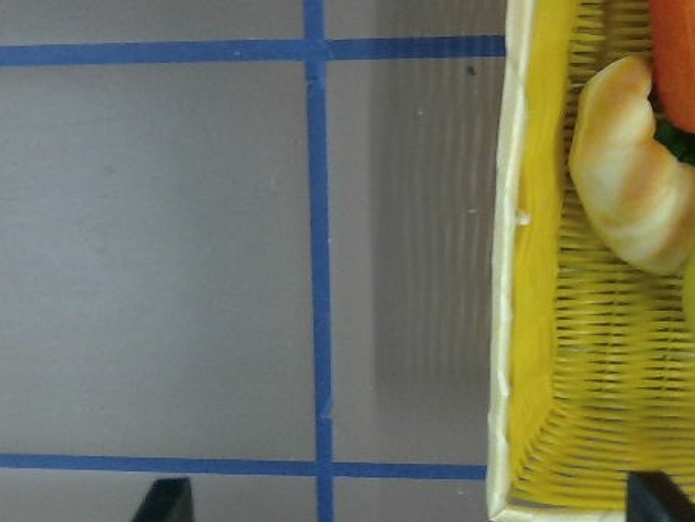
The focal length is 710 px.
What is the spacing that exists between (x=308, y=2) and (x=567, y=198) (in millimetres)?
160

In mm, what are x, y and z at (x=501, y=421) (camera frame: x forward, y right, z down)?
(322, 69, 72)

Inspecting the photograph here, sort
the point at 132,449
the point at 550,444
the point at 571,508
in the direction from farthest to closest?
1. the point at 132,449
2. the point at 550,444
3. the point at 571,508

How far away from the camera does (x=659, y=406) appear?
387 millimetres

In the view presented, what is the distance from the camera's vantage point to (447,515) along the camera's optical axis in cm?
43.1

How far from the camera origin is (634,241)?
12.73 inches

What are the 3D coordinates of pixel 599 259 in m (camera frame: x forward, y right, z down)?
(0.364, 0.129, -0.001)

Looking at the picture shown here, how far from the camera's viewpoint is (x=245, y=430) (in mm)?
423

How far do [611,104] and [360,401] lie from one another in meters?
0.209

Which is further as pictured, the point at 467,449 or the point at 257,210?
the point at 467,449

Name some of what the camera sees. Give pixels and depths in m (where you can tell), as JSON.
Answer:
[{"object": "tan croissant", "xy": [640, 170], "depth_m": 0.315}, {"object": "yellow plastic mesh basket", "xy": [519, 248]}]

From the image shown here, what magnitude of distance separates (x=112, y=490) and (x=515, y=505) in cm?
25.1

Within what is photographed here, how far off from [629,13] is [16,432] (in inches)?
16.28

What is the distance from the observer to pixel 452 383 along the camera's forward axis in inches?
15.78

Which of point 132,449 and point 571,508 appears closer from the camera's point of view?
point 571,508

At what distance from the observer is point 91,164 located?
14.76 inches

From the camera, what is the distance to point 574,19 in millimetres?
325

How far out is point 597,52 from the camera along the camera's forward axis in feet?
1.093
